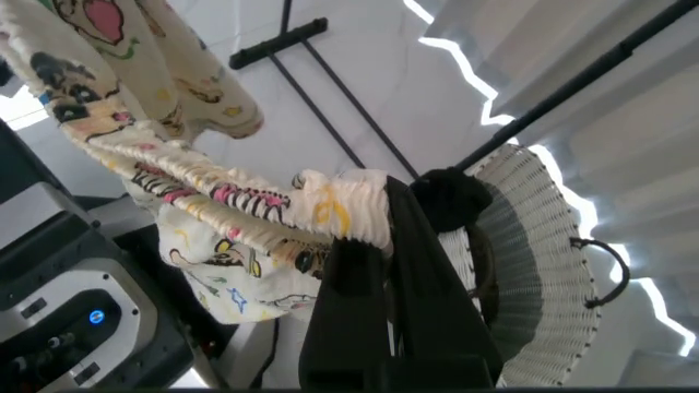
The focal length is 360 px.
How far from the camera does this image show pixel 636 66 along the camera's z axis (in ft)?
3.095

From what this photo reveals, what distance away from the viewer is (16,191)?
44.7 cm

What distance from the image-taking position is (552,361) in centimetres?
69.0

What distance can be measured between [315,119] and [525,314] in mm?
843

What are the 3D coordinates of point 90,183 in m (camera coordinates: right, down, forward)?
(-0.690, -0.034, 0.935)

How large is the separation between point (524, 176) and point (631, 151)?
50.6cm

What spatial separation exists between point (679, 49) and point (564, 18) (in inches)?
11.43

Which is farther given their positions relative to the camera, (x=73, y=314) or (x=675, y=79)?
(x=675, y=79)

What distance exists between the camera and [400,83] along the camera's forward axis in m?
1.326

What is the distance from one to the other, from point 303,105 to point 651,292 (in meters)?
1.386

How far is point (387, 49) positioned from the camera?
1.355m

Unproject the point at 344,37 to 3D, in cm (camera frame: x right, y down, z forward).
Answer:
(-1.1, -59.8, 132.3)

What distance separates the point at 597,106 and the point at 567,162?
9.39 inches

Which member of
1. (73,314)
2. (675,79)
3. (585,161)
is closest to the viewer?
(73,314)

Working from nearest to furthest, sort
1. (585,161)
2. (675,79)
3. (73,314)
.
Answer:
(73,314), (675,79), (585,161)

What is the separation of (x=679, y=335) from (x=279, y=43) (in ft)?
5.718

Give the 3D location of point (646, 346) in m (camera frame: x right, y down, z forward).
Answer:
(1.069, 0.538, 1.248)

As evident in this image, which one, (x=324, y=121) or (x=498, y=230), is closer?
(x=498, y=230)

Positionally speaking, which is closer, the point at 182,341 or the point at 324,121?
the point at 182,341

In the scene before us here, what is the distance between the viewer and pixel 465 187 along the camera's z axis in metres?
0.617

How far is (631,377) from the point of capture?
118.4cm

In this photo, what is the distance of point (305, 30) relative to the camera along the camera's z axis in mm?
1255

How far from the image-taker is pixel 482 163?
2.424 ft
